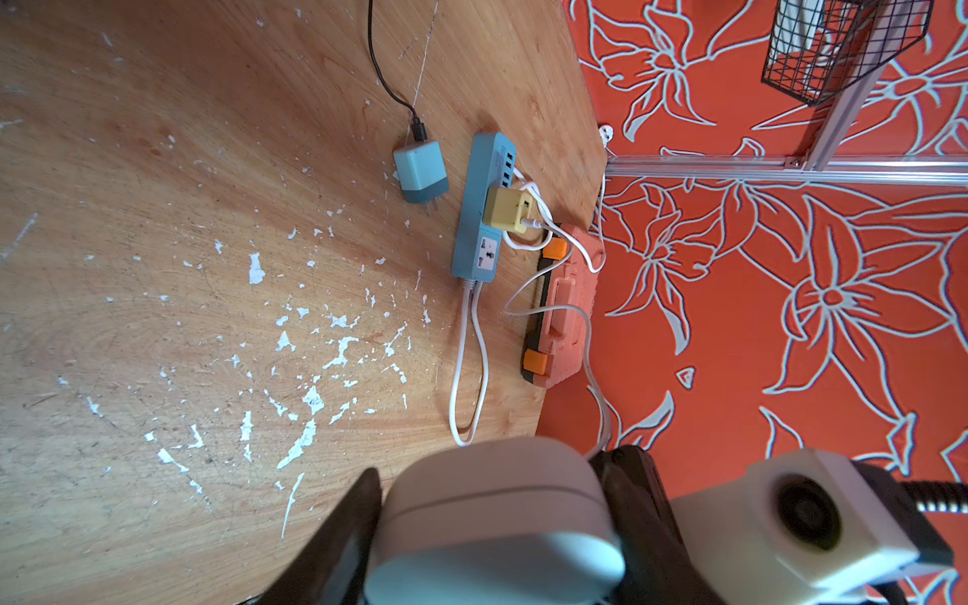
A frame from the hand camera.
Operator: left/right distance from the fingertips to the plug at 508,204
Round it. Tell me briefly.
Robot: Just about 2 cm right.
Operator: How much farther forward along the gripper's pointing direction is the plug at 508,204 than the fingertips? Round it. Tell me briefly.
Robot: Around 30 cm to go.
